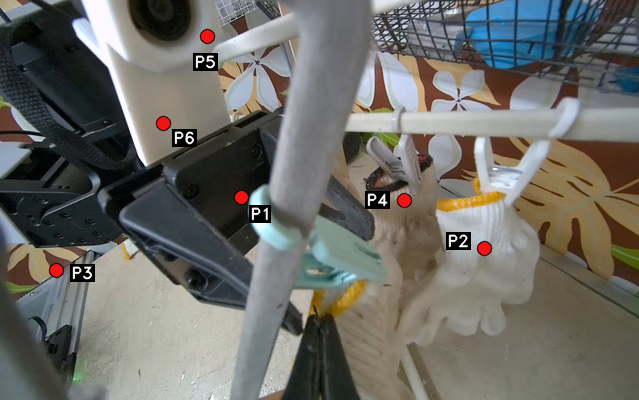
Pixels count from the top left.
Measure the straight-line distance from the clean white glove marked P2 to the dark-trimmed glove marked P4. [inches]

2.3 inches.

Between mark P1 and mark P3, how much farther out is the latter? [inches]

17.6 inches.

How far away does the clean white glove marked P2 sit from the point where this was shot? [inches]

5.8 inches.

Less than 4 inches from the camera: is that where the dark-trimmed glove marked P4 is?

No.

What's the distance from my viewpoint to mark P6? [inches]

4.2 inches.

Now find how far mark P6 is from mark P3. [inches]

31.4 inches.

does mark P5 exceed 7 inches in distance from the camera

No.

